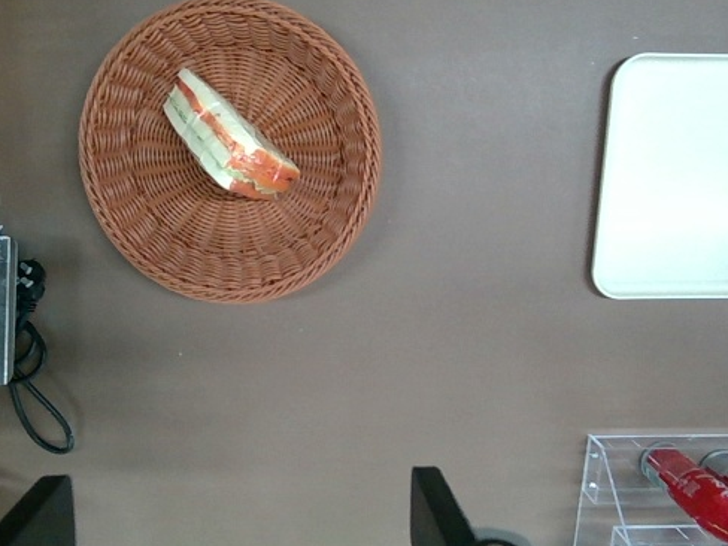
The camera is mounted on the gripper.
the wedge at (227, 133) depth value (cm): 49.4
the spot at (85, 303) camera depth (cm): 62.7
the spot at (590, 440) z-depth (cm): 72.0
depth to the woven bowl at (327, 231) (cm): 59.8
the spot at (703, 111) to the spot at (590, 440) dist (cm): 39.8
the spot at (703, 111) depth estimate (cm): 64.6
